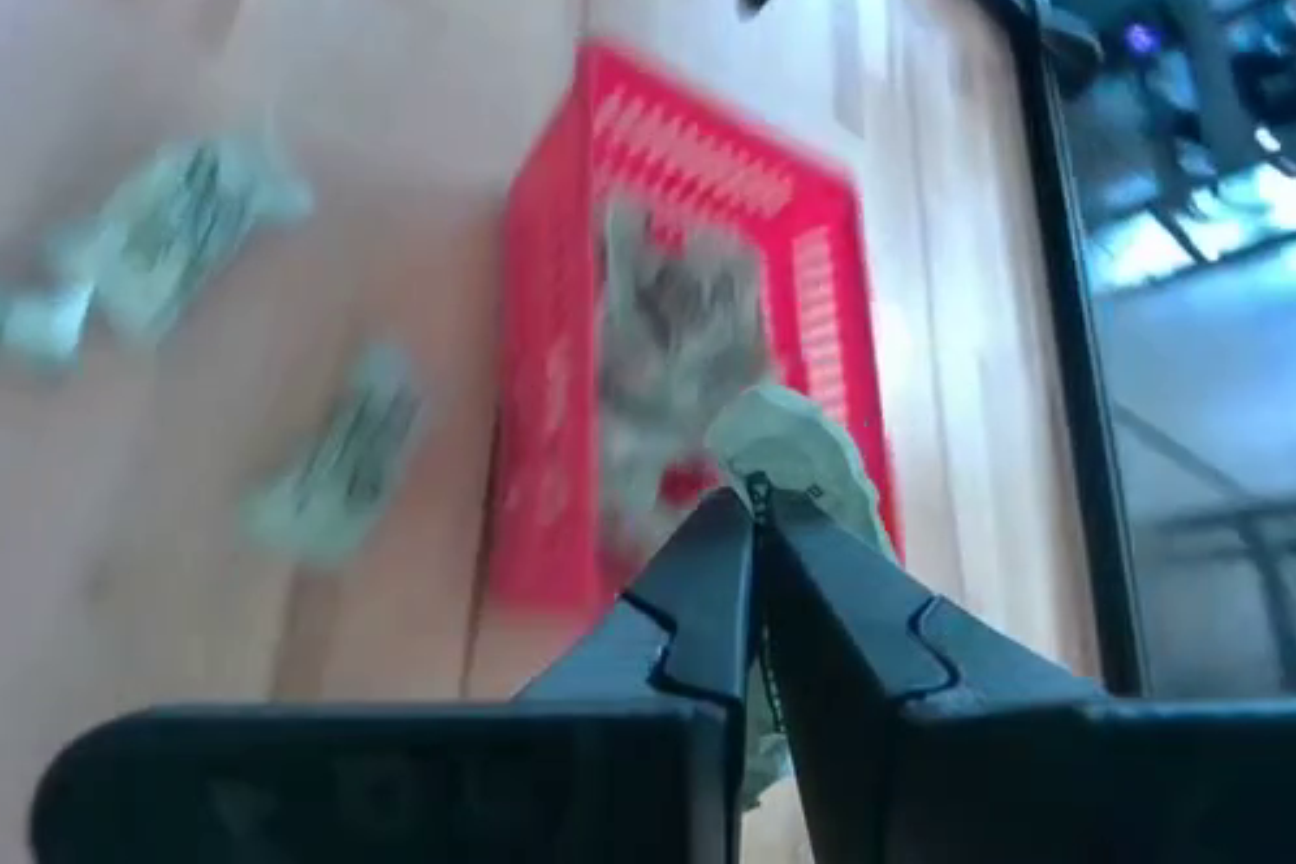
<question>The stray packet at (318, 508) sits toward which compass direction, west or east, if this photo was taken with the camera level and looking south?</question>
<answer>east</answer>
<question>If the stray packet at (318, 508) were knocked straight sideways toward the closer of the photo's left and right edges, which edge would it head for, left or right?</question>
<answer>left</answer>
